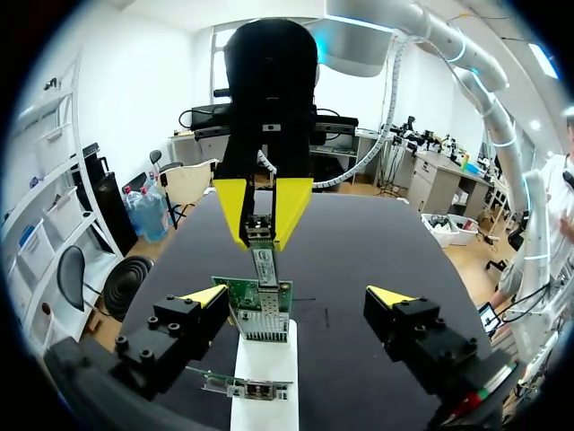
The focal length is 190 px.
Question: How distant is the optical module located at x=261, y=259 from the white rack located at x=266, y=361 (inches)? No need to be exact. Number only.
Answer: 7

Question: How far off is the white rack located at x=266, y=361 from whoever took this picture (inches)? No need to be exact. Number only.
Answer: 7

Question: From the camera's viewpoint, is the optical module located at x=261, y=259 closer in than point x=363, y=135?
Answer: Yes

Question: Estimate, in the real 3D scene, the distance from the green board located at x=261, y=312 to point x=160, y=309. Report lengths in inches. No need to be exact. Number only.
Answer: 4

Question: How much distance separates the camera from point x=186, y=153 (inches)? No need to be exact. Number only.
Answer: 98

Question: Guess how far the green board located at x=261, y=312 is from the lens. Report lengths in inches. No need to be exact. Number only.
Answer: 6

